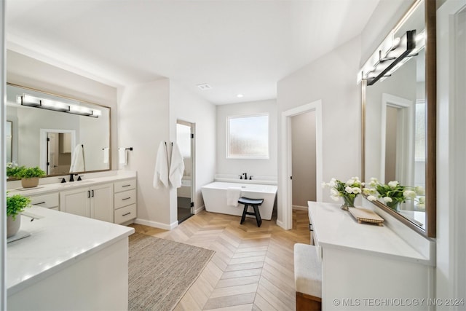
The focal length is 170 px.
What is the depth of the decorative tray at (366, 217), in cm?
133.9
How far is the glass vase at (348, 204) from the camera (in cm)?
160.1
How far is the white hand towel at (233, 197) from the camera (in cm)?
344.7
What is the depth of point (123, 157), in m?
3.188
